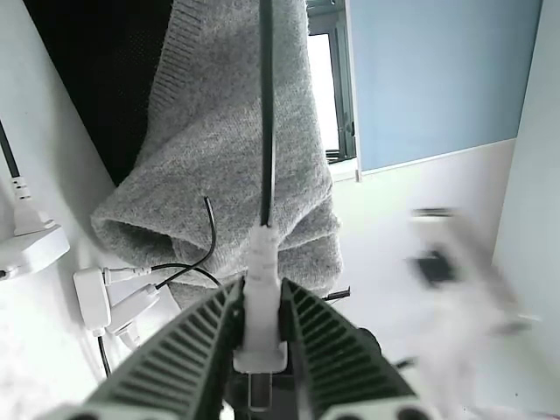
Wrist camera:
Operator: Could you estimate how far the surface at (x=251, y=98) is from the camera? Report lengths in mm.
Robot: Around 319 millimeters.
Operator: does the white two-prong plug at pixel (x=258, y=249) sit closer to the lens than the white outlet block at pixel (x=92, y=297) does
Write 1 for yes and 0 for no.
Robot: 1
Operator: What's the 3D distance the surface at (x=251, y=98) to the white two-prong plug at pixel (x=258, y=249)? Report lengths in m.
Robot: Around 0.220 meters.
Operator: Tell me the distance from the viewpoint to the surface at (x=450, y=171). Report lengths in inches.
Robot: Around 77.5 inches.
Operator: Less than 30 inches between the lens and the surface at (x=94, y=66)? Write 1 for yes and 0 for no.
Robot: 1
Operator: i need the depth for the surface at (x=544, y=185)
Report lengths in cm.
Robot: Around 179.0 centimeters.
